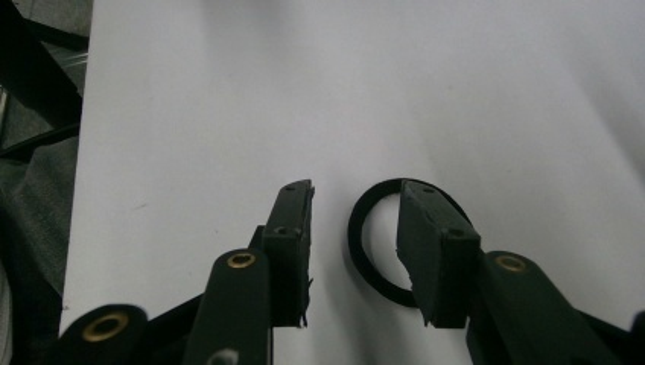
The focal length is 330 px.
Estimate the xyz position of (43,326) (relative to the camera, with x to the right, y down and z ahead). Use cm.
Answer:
(-19.0, 9.8, 22.4)

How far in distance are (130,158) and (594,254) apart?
0.622ft

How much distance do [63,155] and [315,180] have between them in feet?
0.734

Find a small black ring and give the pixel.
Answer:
(358, 248)

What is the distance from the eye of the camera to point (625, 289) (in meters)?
0.107

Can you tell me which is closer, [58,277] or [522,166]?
[522,166]

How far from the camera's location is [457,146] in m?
0.134

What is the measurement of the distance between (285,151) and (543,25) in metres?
0.134

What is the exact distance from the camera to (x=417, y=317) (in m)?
0.112

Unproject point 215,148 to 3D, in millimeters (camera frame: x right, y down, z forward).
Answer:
(-48, -15, 149)

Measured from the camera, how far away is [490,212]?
122 mm

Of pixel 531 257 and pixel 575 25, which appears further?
pixel 575 25

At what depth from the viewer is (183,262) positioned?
13.0cm

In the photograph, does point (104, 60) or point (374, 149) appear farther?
point (104, 60)

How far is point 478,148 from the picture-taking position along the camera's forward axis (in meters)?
0.133

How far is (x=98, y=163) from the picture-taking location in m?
0.153

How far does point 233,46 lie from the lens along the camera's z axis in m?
0.172

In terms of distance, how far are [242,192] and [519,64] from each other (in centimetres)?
13.4
